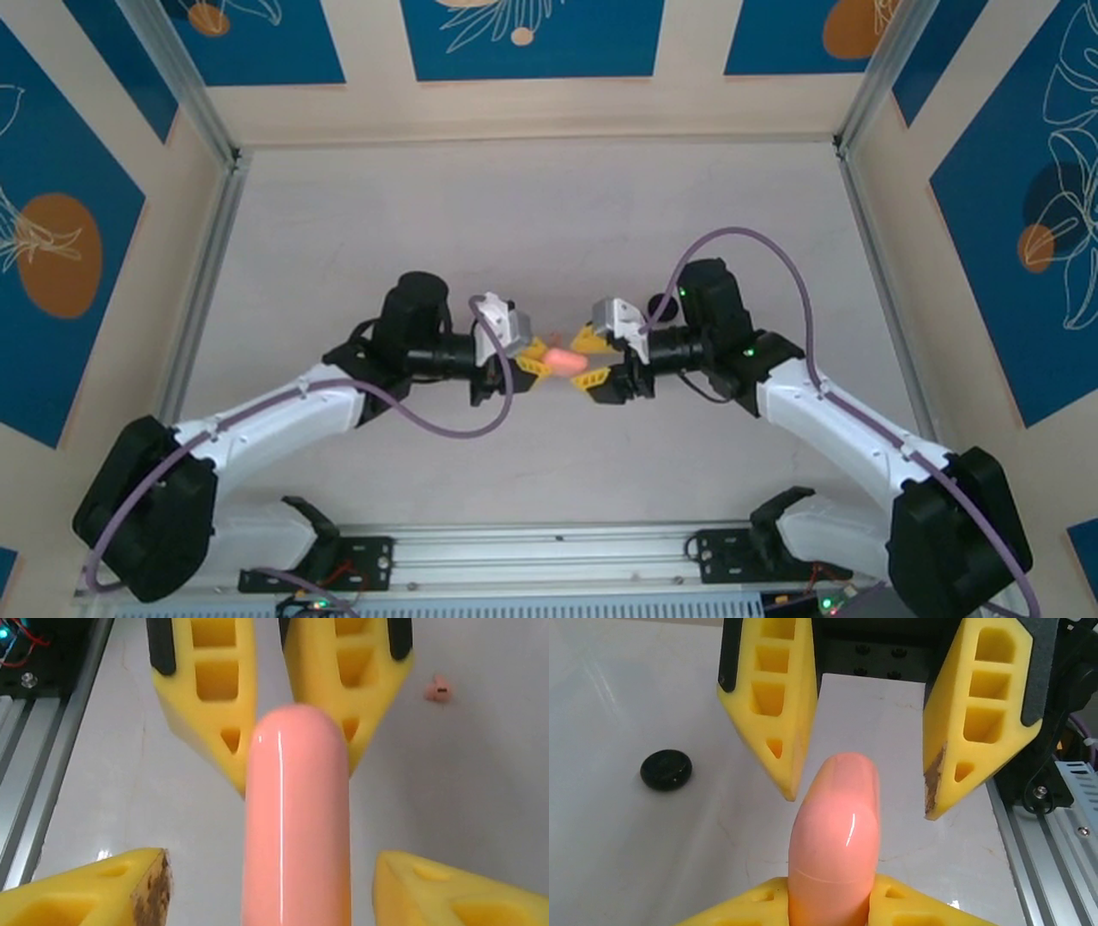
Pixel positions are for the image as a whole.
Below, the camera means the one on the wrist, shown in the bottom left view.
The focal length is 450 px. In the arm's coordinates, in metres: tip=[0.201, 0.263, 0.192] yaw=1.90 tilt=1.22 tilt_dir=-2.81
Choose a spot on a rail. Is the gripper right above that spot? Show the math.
Rail: pixel (6, 779)
Spot straight below the gripper: (271, 871)
Error right in the picture ~ -0.199 m
Error up in the picture ~ 0.148 m
Picture right, in the arm's axes = (cos(yaw), sin(yaw)) = (cos(1.90), sin(1.90)) = (-0.323, 0.946)
Picture up, in the arm's axes = (-sin(yaw), cos(yaw)) = (-0.946, -0.323)
Move = error right * picture right + error up * picture up = -0.199 * (-0.323, 0.946) + 0.148 * (-0.946, -0.323) = (-0.076, -0.236) m
Goal = tip + move = (0.201, 0.263) + (-0.076, -0.236) = (0.125, 0.027) m
Length of the move = sqrt((-0.076)**2 + (-0.236)**2) = 0.248 m
Lined up (within 0.02 m)? 0.248 >= 0.02, so no
